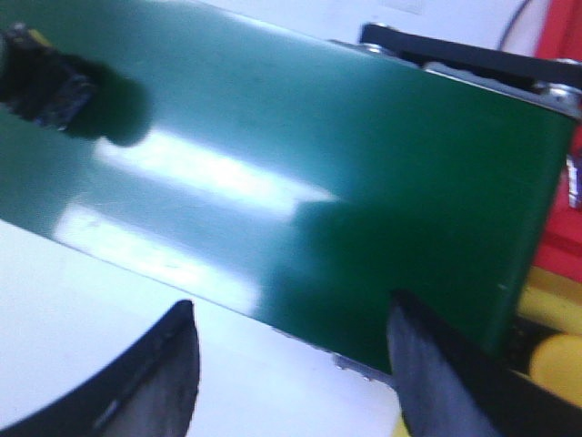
Input: Please estimate how far the point at 385,70 lies from the point at 294,321.
Options: 9.0 inches | 15.4 inches | 26.2 inches | 5.3 inches
Output: 5.3 inches
Input: Please estimate how far the point at 20,160 lies from the point at 207,150.
Options: 4.1 inches | 6.3 inches
Output: 4.1 inches
Input: Please estimate how far the point at 49,68 lies from the point at 195,132.
Options: 6.0 inches | 12.9 inches | 27.7 inches | 2.8 inches
Output: 2.8 inches
Input: how far away is the point at 49,68 from the camera in this shot
Options: 5.1 inches | 2.0 inches | 3.2 inches | 8.3 inches
Output: 8.3 inches
Input: The point at 75,300 closer than the point at 195,132?
Options: Yes | No
Output: No
Input: Need depth of the point at 385,70 from the camera.
Options: 4.3 inches | 8.9 inches | 2.1 inches
Output: 8.9 inches
